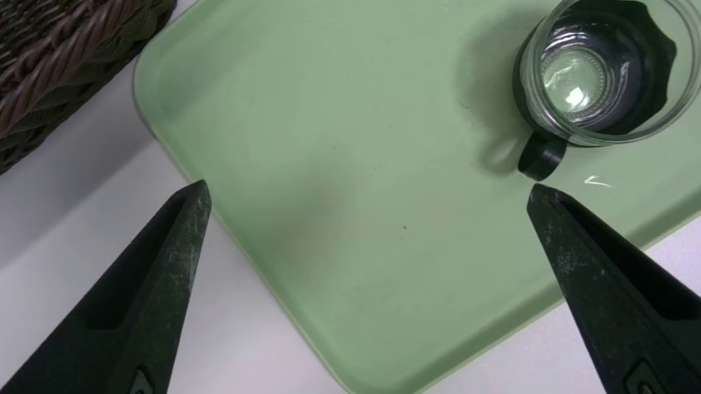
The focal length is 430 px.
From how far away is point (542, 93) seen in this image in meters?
0.204

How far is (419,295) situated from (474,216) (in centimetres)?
5.8

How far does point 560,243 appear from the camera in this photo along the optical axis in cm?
10.8

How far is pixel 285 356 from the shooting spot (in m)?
0.274

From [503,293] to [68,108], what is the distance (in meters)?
0.293

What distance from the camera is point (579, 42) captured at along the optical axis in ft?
0.794

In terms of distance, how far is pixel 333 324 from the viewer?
0.269 m

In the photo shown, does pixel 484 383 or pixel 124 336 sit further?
pixel 484 383

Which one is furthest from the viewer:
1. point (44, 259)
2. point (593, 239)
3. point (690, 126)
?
point (44, 259)

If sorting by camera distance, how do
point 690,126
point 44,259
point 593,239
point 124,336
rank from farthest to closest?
point 44,259
point 690,126
point 593,239
point 124,336

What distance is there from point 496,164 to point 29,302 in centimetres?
32.5

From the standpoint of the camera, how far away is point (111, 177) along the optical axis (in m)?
0.278

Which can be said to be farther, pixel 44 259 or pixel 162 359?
pixel 44 259

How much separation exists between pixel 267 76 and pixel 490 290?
0.621ft

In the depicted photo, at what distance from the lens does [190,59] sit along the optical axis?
0.873ft

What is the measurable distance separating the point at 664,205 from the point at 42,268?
39.8cm

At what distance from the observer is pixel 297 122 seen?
0.264 meters

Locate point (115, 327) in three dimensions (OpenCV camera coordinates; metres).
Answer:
(-0.041, 0.023, 0.073)

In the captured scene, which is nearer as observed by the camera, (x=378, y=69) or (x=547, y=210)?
(x=547, y=210)

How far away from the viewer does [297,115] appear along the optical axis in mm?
263

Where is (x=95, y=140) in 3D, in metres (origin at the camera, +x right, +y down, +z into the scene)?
(-0.169, -0.037, 0.278)

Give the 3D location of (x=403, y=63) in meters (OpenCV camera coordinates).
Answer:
(0.032, -0.079, 0.257)
